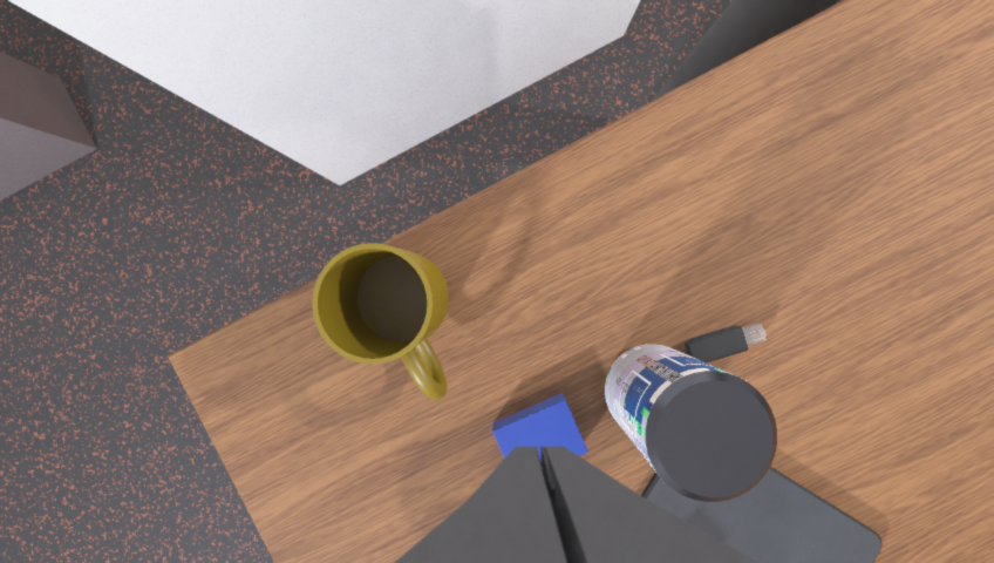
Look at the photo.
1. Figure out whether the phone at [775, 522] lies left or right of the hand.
right
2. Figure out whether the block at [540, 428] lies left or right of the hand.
right
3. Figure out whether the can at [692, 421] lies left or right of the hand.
right
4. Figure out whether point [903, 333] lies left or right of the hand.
right
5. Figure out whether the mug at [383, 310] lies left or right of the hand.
left
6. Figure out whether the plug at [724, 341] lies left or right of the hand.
right
